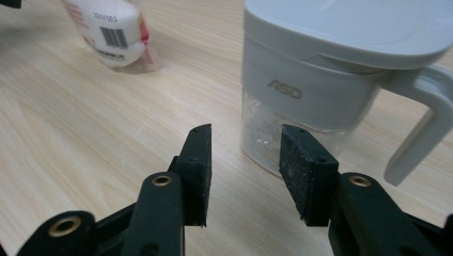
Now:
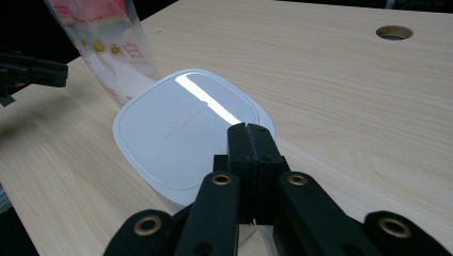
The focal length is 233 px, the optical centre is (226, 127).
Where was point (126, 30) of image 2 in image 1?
out of view
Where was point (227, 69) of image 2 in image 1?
[211, 18]
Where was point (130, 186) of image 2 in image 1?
[93, 121]
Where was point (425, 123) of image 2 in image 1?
hidden
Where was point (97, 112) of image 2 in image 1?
[56, 47]
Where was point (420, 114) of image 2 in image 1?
hidden
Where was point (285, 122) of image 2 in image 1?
hidden
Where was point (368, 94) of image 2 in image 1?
hidden
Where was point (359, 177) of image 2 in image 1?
hidden
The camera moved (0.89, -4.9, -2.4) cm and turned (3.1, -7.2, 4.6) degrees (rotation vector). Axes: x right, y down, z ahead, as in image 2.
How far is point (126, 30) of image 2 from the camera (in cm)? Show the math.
Match in image 1: out of view, so can't triangulate
Estimated depth ≈ 20.6 cm
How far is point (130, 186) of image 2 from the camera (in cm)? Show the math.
Match in image 1: (93, 121)
Lens distortion: small
Without the rotation = (93, 121) rotated by (-3.1, 7.2, -4.6) degrees = (130, 143)
Parallax in y = 143 - 186 = -43 px
Pixels from centre = 143 - 127 = 16 px
Depth = (focal length × move down - pixels from centre × move ahead) / parallax = (233 × (-4.9) - 16 × (-2.4)) / (-43) = (-1141.7 - (-38.4)) / (-43) = -1103.3 / (-43) = 25.7 cm
